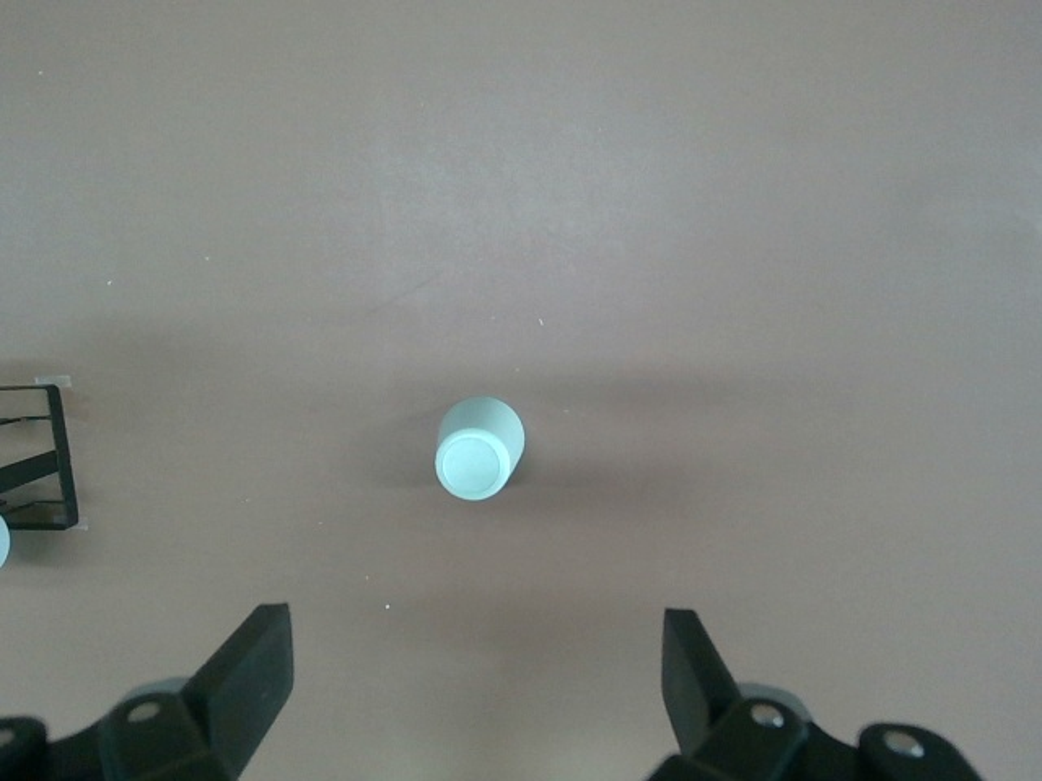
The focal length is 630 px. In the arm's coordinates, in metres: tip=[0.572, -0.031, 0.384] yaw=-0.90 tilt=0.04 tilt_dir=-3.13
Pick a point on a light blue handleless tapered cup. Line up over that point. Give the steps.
Light blue handleless tapered cup: at (482, 431)
Spot straight below the gripper: (519, 395)
Error right in the image ≈ -0.025 m
Error up in the image ≈ -0.014 m
Image right, in the arm's axes = (cos(yaw), sin(yaw)) = (cos(-0.90), sin(-0.90)) = (0.622, -0.783)
Image up, in the arm's axes = (-sin(yaw), cos(yaw)) = (0.783, 0.622)
Move = error right × image right + error up × image up = -0.025 × (0.622, -0.783) + (-0.014) × (0.783, 0.622) = (-0.027, 0.011) m
New position = tip + move = (0.572, -0.031) + (-0.027, 0.011) = (0.545, -0.020) m
Distance to move = √((-0.027)² + 0.011²) = 0.029 m
Already lined up (within 0.02 m)? 0.029 ≥ 0.02, so no
